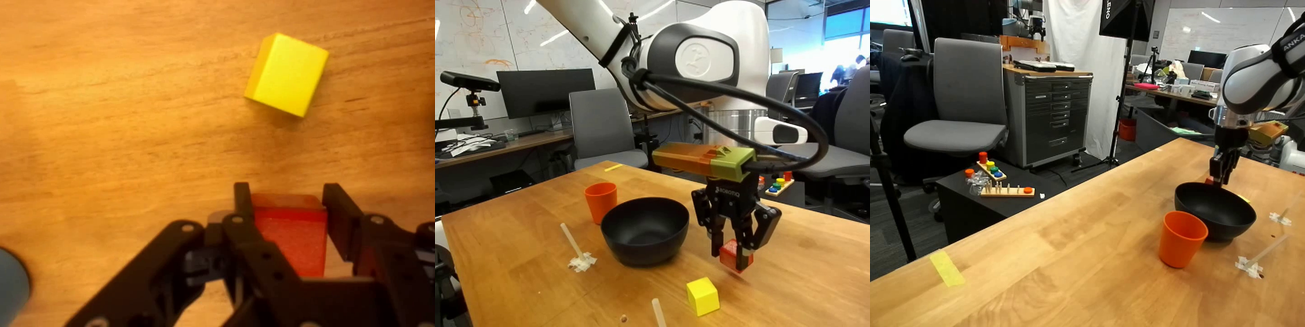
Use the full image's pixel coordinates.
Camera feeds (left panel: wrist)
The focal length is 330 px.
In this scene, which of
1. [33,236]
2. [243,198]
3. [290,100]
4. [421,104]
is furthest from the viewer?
[33,236]

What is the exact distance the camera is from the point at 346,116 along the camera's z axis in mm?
192

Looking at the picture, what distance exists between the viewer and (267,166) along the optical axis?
202 mm

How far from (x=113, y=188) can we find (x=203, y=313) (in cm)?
10.5

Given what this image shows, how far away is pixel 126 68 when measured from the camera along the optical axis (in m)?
0.198

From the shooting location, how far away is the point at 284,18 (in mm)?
185

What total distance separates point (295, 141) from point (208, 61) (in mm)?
69

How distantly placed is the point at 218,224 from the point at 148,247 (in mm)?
32

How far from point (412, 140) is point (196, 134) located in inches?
5.00

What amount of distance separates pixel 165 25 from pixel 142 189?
0.099 meters

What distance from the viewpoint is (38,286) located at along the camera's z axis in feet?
0.765

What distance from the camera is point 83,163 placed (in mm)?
212

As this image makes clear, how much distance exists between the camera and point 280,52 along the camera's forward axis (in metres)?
0.162

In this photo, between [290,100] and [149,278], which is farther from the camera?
[290,100]

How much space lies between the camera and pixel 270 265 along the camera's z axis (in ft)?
0.303

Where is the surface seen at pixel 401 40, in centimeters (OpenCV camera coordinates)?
(10.2, -6.8, 18.2)

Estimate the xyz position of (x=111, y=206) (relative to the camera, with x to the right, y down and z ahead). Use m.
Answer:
(-0.068, 0.028, 0.216)

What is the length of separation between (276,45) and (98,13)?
105 millimetres

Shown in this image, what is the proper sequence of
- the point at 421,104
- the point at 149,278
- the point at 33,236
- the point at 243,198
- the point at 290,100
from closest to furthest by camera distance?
the point at 149,278, the point at 243,198, the point at 290,100, the point at 421,104, the point at 33,236

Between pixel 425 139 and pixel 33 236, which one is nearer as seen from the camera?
pixel 425 139

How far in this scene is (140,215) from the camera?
0.709 feet

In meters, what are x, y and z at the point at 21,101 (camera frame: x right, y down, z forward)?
(-0.120, -0.038, 0.207)

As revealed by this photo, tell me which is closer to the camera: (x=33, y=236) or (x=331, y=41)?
(x=331, y=41)
